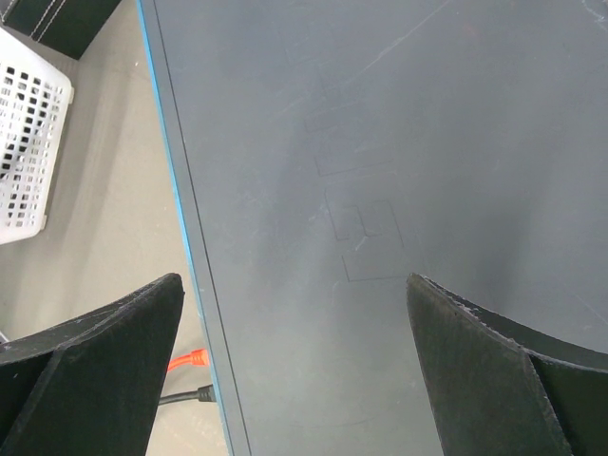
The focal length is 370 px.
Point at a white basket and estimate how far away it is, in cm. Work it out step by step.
Position in the image: (36, 94)
Edge pixels: (36, 54), (36, 233)
Apparent size = 233 - 54 = 179 px
Real size ≈ 19.7 cm
Depth = focal length · real size / apparent size = 370 · 19.7 / 179 = 40.7 cm
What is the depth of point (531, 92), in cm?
19.2
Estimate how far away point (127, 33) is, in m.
0.398
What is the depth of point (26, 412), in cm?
6.4
